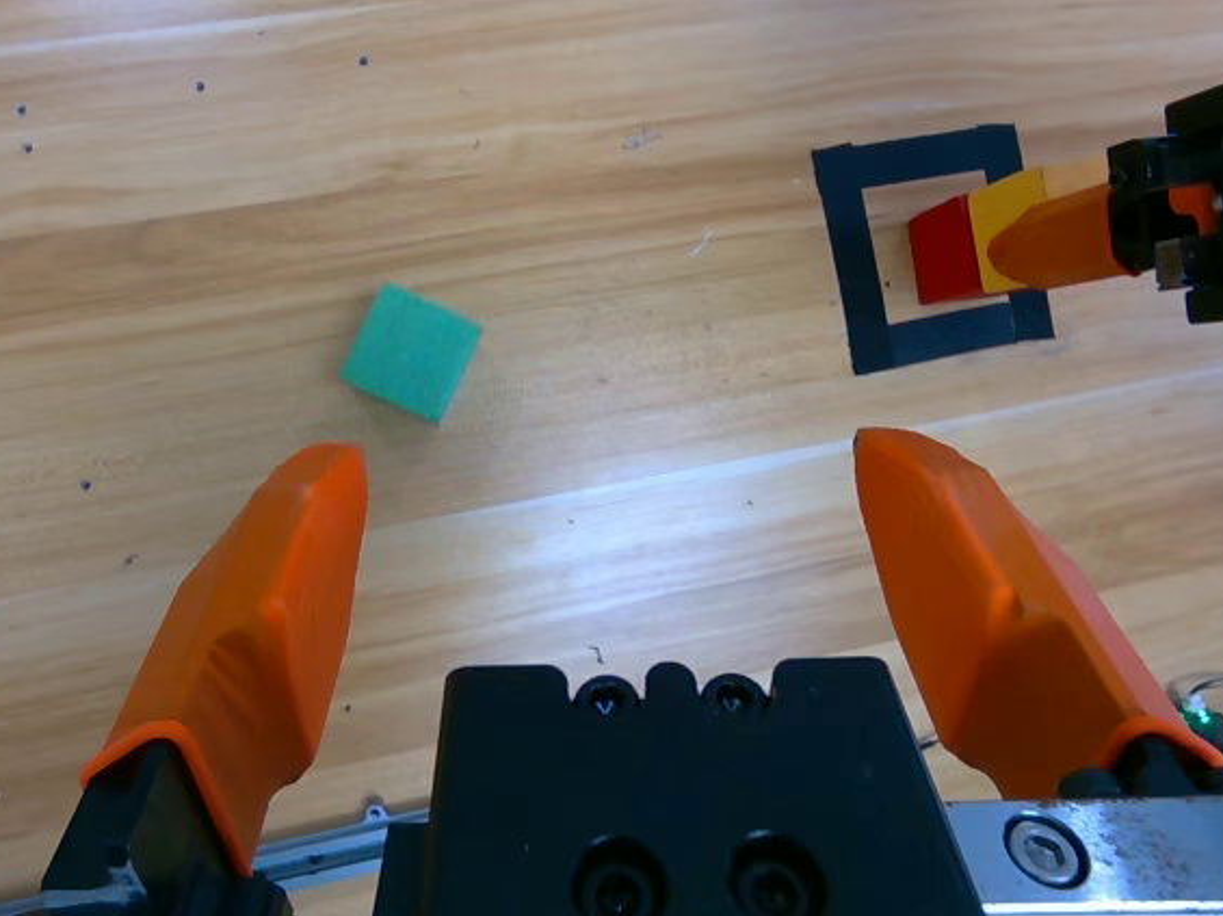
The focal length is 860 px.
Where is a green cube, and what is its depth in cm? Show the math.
Pixel: (412, 354)
Opposite edges: (363, 329), (463, 376)
Size in the image = sqrt((463 - 363)**2 + (376 - 329)**2) = 110 px
True size ~ 4.0 cm
Distance = focal length * true size / size in the image = 860 * 4.0 / 110 = 31.3 cm
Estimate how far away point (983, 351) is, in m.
0.39
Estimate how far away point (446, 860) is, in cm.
6.8
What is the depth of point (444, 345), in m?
0.32
